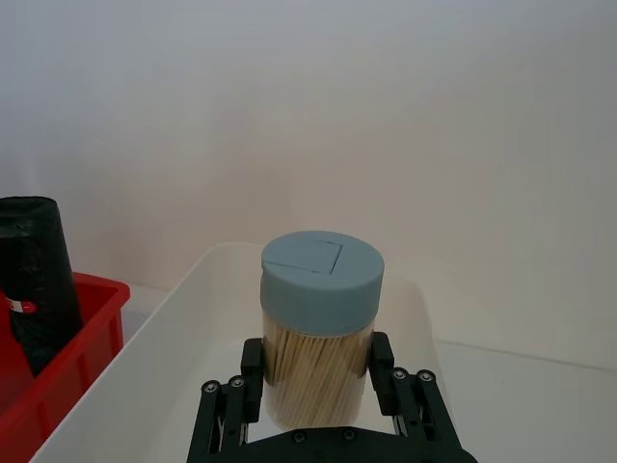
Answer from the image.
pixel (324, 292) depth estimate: 124 mm
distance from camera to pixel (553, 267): 401 mm
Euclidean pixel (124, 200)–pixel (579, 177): 469 mm
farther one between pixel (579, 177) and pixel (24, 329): Pixel (579, 177)
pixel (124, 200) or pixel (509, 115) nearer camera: Pixel (509, 115)
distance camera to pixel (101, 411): 214 mm
